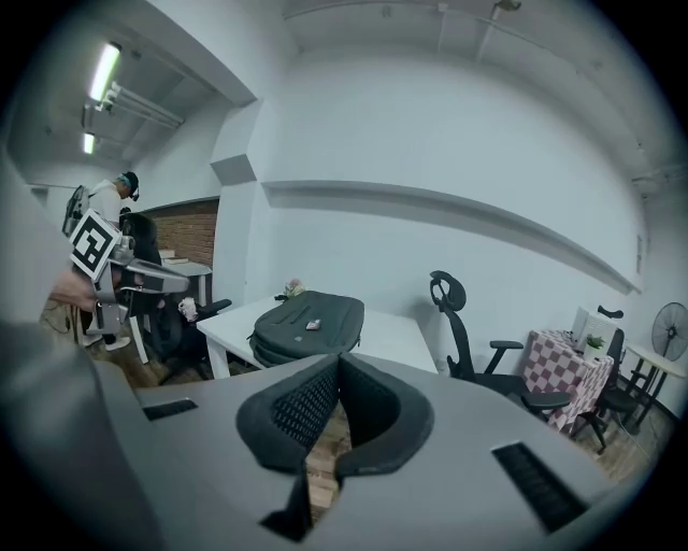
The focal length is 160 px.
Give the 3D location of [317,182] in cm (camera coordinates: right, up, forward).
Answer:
(-17.1, 62.7, 103.3)

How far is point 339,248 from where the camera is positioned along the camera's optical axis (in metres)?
1.176

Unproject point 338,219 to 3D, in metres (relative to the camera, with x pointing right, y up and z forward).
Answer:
(-0.031, 0.396, 1.156)

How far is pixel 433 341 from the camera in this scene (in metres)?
1.108

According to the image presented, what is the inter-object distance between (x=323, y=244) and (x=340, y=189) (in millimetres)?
430

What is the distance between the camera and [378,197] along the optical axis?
1089 millimetres

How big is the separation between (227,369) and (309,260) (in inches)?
34.54

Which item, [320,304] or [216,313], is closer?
[320,304]

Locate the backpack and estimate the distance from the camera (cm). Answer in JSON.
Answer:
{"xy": [305, 328], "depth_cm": 53.1}

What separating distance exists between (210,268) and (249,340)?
1.479 m

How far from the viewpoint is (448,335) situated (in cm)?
108.2

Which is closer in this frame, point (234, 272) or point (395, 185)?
point (395, 185)

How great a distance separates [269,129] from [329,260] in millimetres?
1147

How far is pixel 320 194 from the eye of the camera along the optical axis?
45.61 inches

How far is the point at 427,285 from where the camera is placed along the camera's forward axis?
108.7cm

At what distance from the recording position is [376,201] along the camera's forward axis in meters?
1.095

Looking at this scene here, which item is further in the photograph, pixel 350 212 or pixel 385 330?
pixel 350 212

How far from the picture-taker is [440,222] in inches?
40.56
